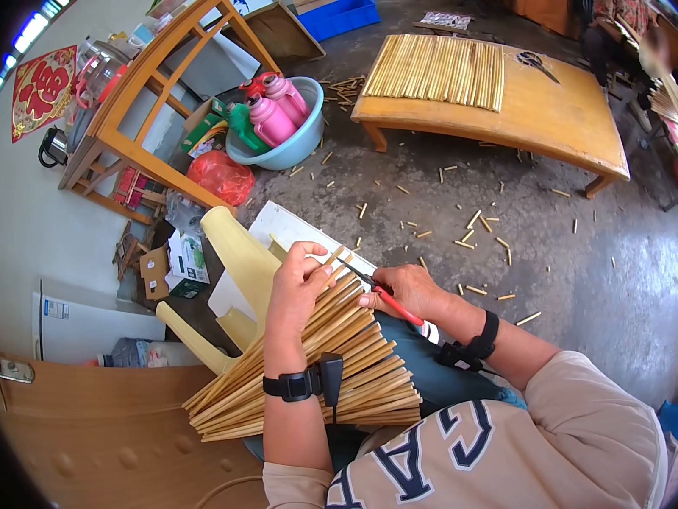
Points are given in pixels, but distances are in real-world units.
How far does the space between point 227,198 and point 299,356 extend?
966 mm

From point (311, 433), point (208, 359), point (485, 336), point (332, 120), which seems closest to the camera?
point (311, 433)

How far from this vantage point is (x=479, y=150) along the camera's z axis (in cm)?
83.1

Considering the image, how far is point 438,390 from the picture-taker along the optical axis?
31.6cm

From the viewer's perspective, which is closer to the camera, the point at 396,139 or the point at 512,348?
the point at 512,348

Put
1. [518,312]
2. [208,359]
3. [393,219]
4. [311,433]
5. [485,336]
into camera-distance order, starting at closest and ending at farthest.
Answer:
[311,433] → [485,336] → [208,359] → [518,312] → [393,219]

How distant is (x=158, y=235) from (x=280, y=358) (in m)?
1.572

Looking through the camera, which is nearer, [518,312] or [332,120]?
[518,312]

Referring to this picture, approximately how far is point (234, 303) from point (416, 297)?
1.989ft

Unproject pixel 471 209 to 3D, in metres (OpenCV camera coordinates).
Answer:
(0.444, -0.153, 0.790)

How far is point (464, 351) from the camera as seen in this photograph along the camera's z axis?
322 mm

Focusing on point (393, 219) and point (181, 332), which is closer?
point (181, 332)

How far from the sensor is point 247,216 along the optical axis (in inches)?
43.84

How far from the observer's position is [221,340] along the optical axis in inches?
39.17

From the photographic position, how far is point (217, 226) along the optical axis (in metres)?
0.462

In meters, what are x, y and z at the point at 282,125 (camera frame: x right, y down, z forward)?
(-0.221, -0.488, 0.891)

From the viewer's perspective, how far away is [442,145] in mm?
886

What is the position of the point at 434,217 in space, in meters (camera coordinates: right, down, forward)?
(0.322, -0.125, 0.830)

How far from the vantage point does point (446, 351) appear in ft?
1.114

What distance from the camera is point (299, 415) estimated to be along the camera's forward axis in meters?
0.264

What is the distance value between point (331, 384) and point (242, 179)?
98.5cm

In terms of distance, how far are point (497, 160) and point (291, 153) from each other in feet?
2.612

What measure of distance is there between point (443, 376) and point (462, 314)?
0.329ft
